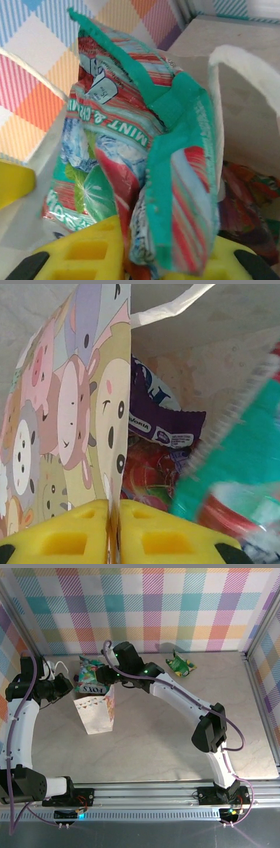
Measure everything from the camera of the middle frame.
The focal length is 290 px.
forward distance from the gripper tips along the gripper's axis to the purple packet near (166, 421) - 0.104 m
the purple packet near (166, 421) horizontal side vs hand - right
